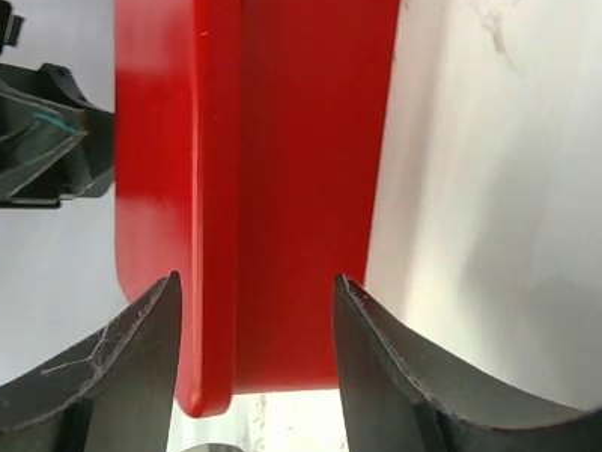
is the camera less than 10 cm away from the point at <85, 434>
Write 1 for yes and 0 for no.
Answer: 1
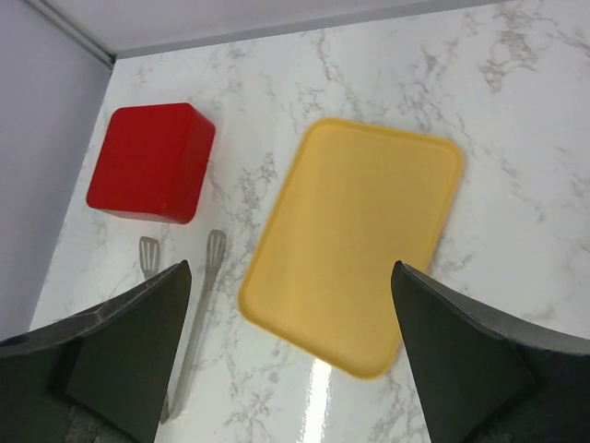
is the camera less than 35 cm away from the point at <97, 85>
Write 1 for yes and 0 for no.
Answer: 0
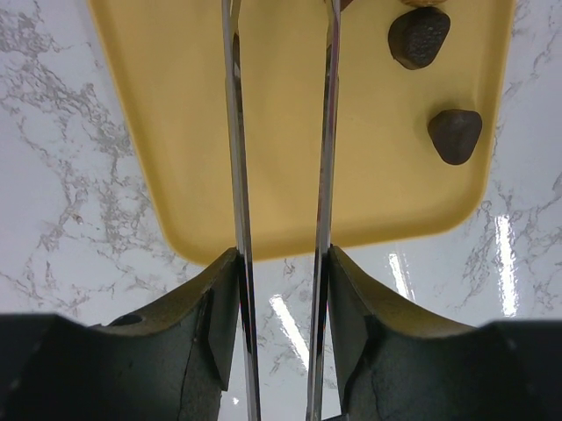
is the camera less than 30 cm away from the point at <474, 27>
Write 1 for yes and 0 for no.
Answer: 1
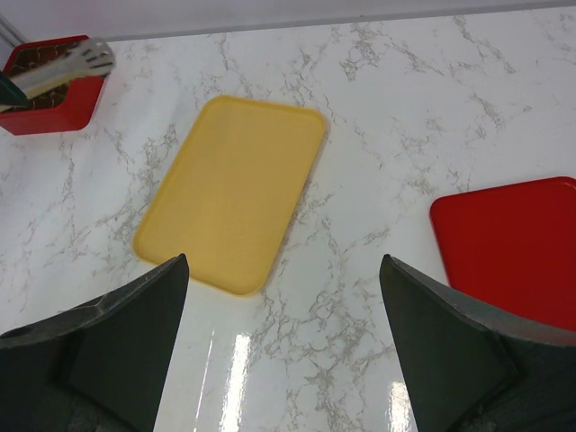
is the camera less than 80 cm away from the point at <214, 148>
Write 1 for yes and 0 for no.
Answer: 1
